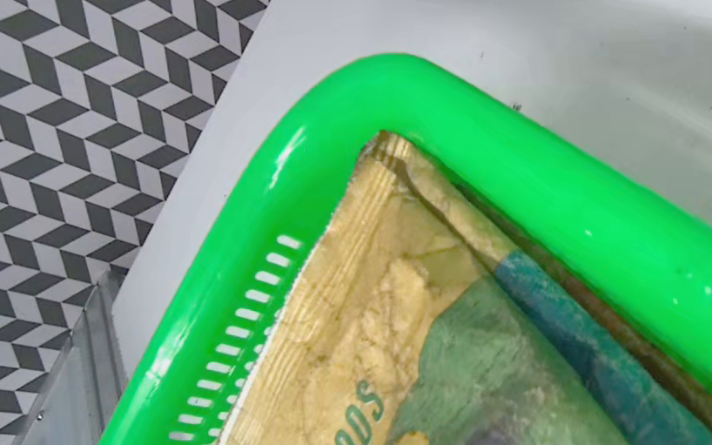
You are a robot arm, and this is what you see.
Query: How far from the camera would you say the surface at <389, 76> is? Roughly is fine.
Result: 17 cm
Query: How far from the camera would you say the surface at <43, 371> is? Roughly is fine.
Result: 66 cm
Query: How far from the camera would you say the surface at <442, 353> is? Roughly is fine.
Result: 13 cm
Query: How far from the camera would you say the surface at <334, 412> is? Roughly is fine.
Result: 15 cm
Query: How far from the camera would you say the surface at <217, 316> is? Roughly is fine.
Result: 22 cm
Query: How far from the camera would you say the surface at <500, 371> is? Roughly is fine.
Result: 11 cm
